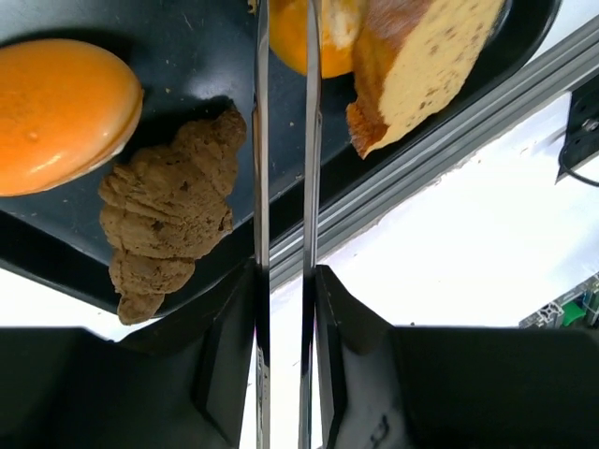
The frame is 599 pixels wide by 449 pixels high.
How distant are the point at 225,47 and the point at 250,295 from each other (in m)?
0.130

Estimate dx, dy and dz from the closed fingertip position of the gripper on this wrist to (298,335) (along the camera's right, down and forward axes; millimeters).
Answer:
(4, 97, 241)

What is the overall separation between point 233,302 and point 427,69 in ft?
0.479

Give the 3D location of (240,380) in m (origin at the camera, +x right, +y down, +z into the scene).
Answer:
(-0.017, 0.044, 0.106)

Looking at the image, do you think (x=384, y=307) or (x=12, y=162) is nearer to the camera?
(x=12, y=162)

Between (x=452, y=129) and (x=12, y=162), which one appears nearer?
(x=12, y=162)

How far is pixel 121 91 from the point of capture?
0.476 feet

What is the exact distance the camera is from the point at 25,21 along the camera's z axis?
0.149 m

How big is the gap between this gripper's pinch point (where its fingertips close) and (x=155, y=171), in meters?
0.075

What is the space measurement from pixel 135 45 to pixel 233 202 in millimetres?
110

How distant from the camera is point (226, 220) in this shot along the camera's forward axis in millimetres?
214

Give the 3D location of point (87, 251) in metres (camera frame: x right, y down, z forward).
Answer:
(-0.135, 0.015, 0.232)

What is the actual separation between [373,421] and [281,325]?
1.078 ft

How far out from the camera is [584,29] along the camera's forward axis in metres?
0.270

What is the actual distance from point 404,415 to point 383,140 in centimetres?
19.1

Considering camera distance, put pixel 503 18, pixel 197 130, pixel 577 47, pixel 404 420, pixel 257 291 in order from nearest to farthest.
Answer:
1. pixel 404 420
2. pixel 257 291
3. pixel 197 130
4. pixel 503 18
5. pixel 577 47

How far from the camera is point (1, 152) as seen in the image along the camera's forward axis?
0.134m

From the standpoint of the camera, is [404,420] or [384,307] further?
[384,307]

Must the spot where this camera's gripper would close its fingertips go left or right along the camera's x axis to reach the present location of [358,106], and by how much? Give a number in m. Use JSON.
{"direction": "right", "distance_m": 0.037}

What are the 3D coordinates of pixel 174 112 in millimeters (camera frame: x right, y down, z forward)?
(-67, -62, 195)

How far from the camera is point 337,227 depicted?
0.308m

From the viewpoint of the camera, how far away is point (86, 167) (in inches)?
5.89

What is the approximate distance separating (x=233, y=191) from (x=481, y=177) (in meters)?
0.225

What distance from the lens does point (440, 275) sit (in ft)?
1.397

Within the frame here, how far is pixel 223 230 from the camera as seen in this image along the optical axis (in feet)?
0.701

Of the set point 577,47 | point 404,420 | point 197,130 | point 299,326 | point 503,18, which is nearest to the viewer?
point 404,420

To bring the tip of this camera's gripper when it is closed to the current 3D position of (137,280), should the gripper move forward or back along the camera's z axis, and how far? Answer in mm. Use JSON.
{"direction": "forward", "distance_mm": 29}
